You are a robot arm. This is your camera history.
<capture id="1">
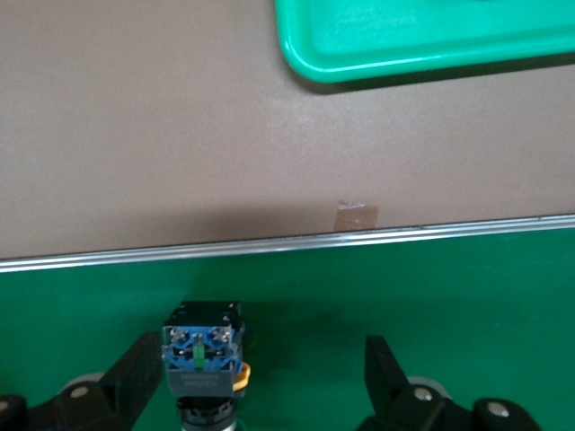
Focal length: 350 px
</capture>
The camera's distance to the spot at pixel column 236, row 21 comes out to 232 mm.
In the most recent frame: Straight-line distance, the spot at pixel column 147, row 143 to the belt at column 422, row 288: 205 mm.
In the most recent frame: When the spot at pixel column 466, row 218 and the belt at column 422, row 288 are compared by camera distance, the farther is the spot at pixel column 466, row 218.
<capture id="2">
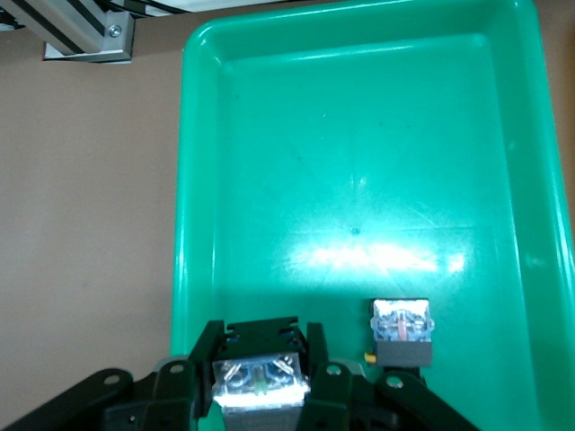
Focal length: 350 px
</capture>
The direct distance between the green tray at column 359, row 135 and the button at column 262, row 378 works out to 191 mm.
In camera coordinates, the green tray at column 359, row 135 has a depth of 259 mm.
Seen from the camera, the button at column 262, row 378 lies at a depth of 124 mm.
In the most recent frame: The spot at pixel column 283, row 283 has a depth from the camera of 249 mm.
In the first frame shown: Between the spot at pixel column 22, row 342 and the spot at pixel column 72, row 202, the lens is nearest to the spot at pixel column 22, row 342.
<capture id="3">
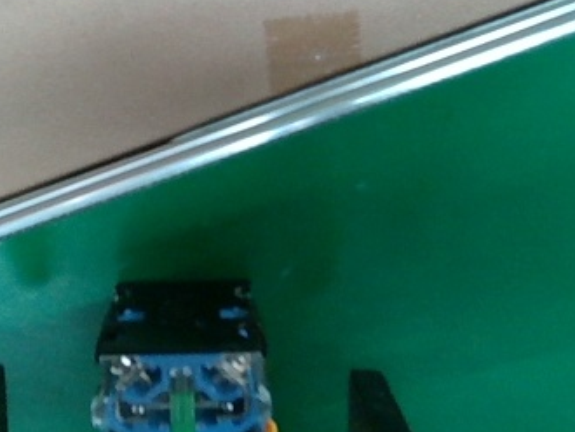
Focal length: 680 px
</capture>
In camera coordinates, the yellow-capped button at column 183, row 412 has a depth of 136 mm.
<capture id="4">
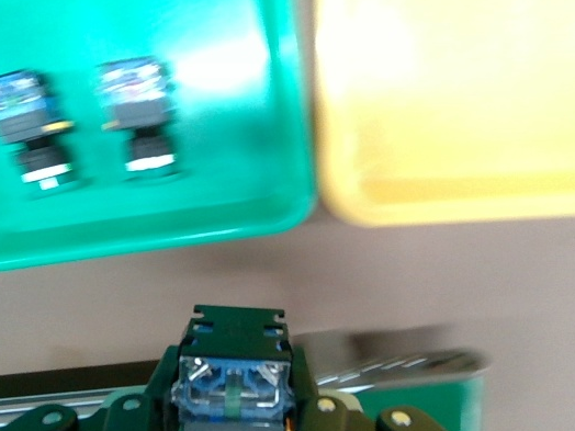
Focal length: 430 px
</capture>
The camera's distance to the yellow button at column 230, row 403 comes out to 117 mm.
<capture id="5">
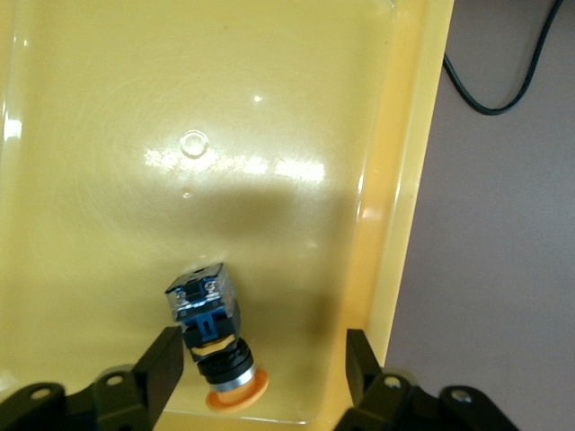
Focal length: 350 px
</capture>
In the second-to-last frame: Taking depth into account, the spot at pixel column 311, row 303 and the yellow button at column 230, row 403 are 219 mm apart.
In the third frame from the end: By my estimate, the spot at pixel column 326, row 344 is 166 mm from the camera.
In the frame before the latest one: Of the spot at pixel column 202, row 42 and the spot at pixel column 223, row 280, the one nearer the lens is the spot at pixel column 202, row 42.
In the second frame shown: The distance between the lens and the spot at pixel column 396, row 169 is 251 mm.
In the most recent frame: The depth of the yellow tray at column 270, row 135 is 215 mm.
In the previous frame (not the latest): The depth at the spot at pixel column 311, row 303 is 333 mm.
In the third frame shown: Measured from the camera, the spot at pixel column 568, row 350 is 171 mm away.
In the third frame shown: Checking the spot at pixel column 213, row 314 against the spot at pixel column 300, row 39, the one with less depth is the spot at pixel column 213, row 314.
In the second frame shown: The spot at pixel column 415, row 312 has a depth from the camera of 207 mm.
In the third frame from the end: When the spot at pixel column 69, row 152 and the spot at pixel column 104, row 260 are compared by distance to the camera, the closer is the spot at pixel column 104, row 260.
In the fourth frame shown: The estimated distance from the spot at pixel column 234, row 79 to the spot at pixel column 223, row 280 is 147 mm.
